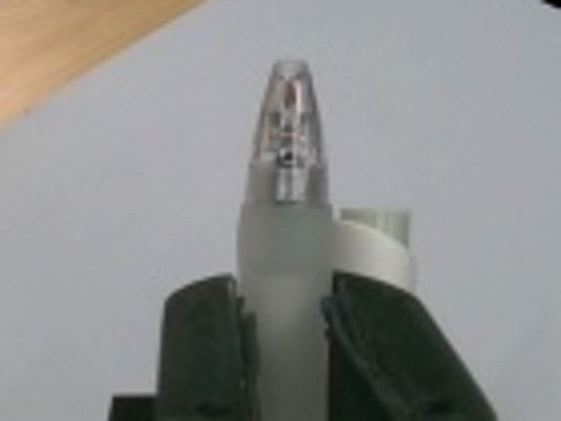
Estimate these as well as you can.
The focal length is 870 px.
The distance from the camera to the translucent white capped pen at (286, 202) comes out to 4 inches.
The distance from the camera to point (414, 154) comes out to 12 inches.
The distance from the camera to point (214, 358) comes out to 3 inches.
The distance from the camera to point (42, 290) comes out to 10 inches.
The distance from the camera to point (226, 330) comes out to 4 inches.
The distance from the camera to point (326, 394) comes out to 4 inches.
Point (478, 122) and the translucent white capped pen at (286, 202) are 10 inches apart.
Looking through the camera, point (502, 370) is about 10 inches away.
